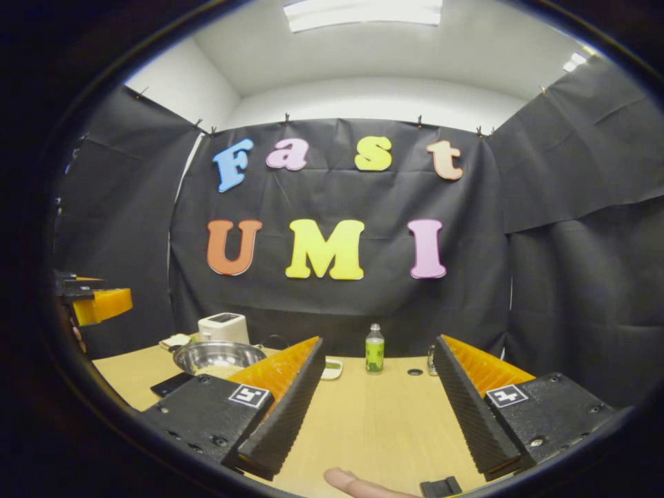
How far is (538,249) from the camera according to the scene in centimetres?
61.8

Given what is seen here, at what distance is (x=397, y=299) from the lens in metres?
0.929

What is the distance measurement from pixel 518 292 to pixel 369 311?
0.705 m

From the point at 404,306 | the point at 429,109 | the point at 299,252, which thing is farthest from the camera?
the point at 429,109

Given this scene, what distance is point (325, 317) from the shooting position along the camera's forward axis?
959 millimetres

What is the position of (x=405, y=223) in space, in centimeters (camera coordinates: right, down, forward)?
(34.1, -14.0, 99.6)

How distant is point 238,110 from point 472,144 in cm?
161.3

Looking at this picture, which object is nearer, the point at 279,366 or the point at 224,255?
the point at 279,366

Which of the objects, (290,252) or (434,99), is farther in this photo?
(434,99)

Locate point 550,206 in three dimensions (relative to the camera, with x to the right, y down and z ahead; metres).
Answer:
(0.827, -0.203, 0.533)

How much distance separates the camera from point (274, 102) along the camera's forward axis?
1.227 metres

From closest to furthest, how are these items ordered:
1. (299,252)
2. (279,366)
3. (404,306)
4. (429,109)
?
(279,366) < (404,306) < (299,252) < (429,109)

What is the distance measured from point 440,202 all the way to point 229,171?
1.141m

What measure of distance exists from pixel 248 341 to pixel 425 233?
0.976 m

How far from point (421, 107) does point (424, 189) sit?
2.963 ft

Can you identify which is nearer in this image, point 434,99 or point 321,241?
point 321,241

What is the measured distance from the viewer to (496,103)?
1122mm

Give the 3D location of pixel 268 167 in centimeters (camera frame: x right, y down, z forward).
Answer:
(-35.8, -48.7, 109.8)

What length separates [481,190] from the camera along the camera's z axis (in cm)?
93.0

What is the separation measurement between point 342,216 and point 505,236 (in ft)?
2.738

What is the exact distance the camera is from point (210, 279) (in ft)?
3.227

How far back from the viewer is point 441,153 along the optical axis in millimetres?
1020

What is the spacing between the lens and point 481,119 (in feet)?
3.696
